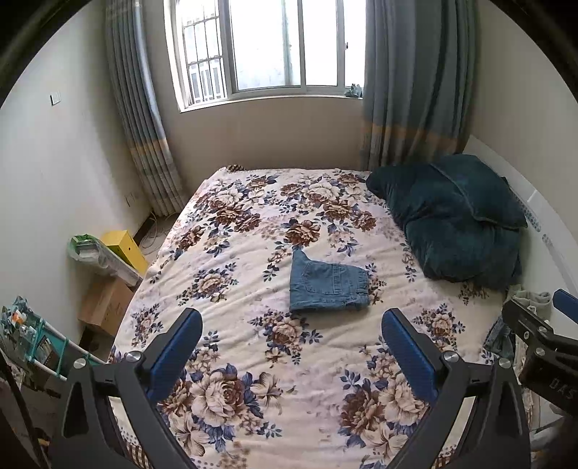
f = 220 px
**Question:** Can you tell how far the spot at pixel 408,185 is from the camera, in centimetres? Digits only.
**Answer:** 111.2

**Question:** Estimate depth: the spot at pixel 413,198. Answer in centimetres. Digits only.
**Answer:** 101.6

**Question:** I'm trying to tell which is farther from the camera, the spot at pixel 339,316 or the spot at pixel 326,128.
**Answer:** spot at pixel 326,128

**Question:** Is the spot at pixel 167,129 in excess of 80 cm from the lens? Yes or no?
**Answer:** yes

**Question:** what is distance of the spot at pixel 436,315 to the camera
Answer in centimetres. Digits only.
**Answer:** 74.8

**Question:** Depth reading at the spot at pixel 117,256, in centimetres? Digits only.
**Answer:** 126.2

